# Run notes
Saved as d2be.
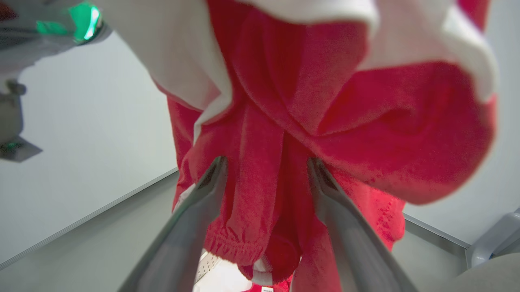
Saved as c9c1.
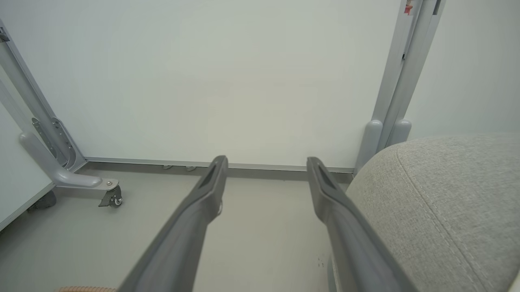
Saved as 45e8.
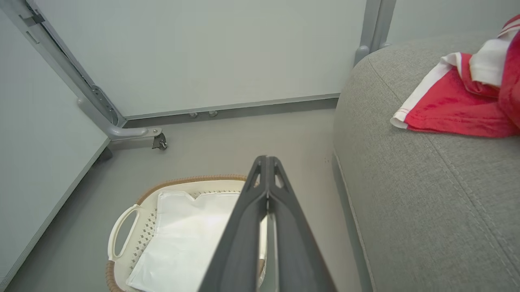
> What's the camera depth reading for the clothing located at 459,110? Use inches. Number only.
7.8
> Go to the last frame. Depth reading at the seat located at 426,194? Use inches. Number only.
7.8
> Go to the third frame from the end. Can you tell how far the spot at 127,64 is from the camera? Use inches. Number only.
18.5
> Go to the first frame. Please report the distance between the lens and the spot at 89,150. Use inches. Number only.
18.7
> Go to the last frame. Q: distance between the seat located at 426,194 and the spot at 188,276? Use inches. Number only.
17.0
